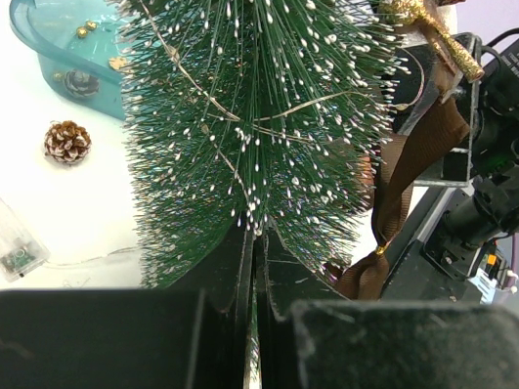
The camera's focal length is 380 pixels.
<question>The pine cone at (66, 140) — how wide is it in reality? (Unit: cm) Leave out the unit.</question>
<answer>4.2</answer>
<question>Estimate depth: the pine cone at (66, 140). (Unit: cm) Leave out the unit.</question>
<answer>37.7</answer>
